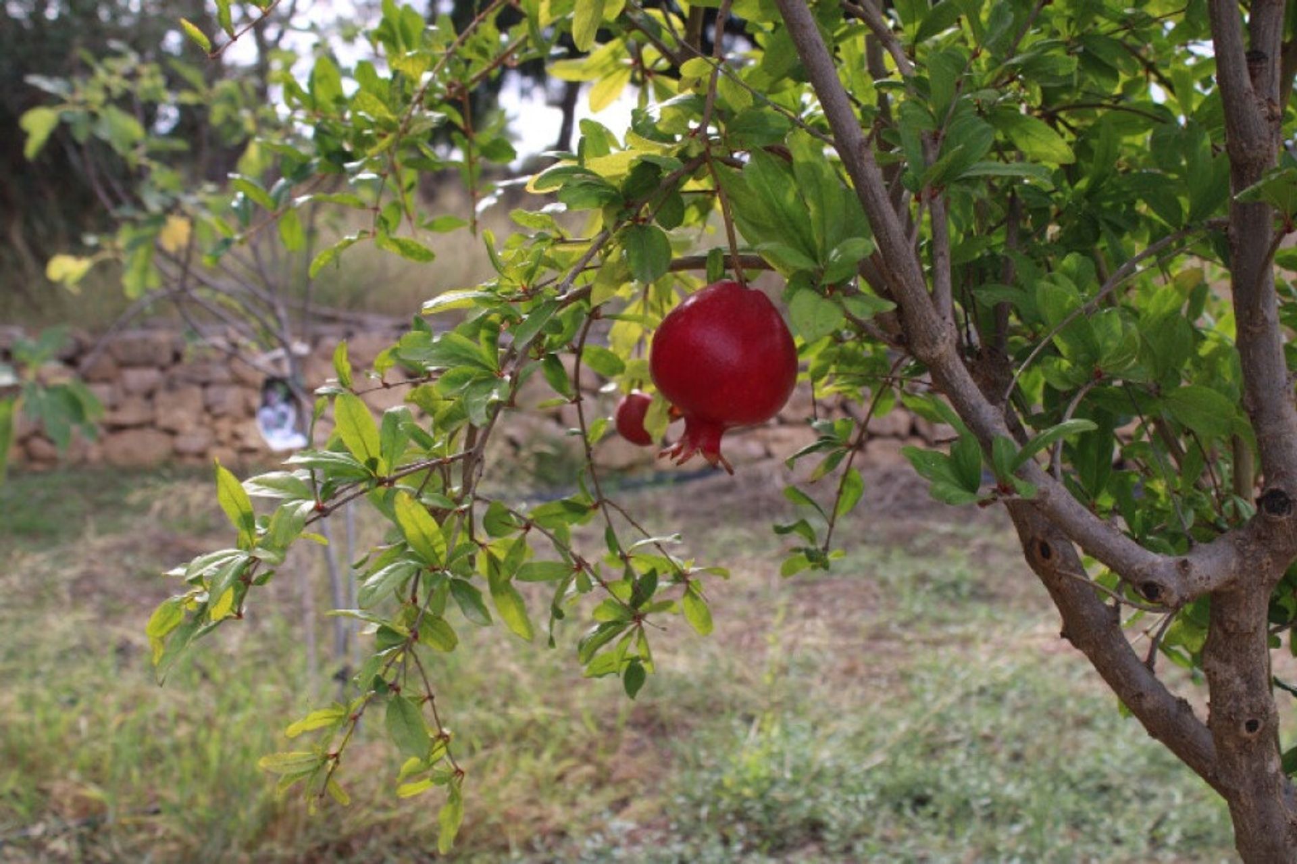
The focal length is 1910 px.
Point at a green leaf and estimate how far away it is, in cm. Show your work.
Position in the image: (236, 506)
Endpoints: (218, 462), (252, 546)
Apparent size = √((252 - 218)² + (546 - 462)²) = 91 px
Physical size ≈ 4.6 cm
Distance = focal length · physical size / apparent size = 1910 · 4.6 / 91 = 96.5 cm
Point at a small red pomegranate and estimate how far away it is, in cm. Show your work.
Position in the image: (723, 365)
Endpoints: (682, 462), (742, 286)
Apparent size = √((742 - 682)² + (462 - 286)²) = 186 px
Physical size ≈ 9.3 cm
Distance = focal length · physical size / apparent size = 1910 · 9.3 / 186 = 95.5 cm
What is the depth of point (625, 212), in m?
0.980
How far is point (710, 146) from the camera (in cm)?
99.0
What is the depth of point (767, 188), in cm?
91.9
